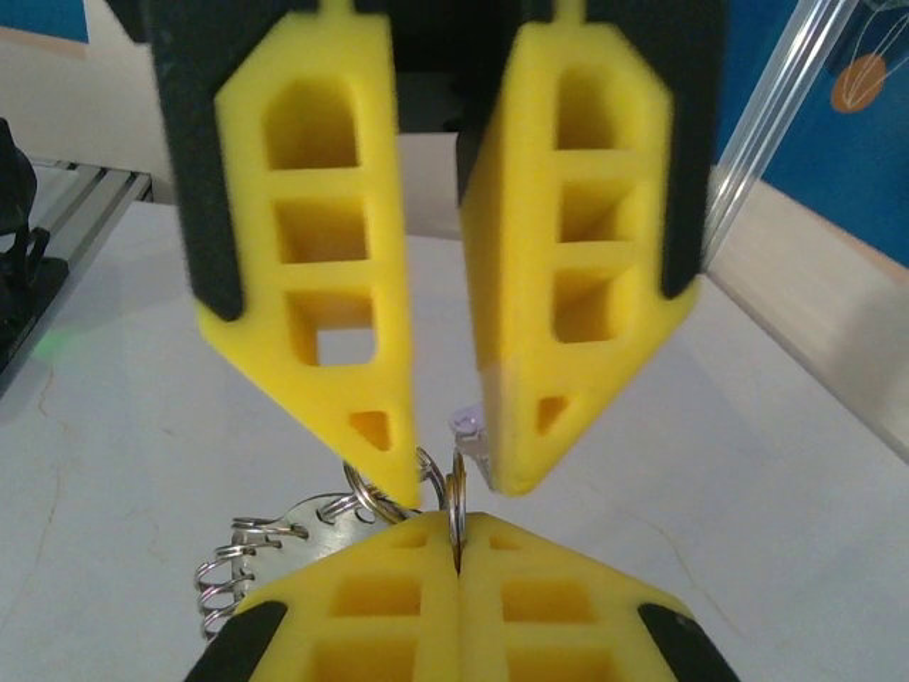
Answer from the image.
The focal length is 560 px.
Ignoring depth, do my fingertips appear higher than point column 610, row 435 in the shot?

no

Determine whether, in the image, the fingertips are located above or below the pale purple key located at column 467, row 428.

below

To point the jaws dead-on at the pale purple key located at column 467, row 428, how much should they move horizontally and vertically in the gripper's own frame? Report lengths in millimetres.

right: 8 / down: 159

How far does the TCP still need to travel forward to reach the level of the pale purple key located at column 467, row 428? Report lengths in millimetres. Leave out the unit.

255

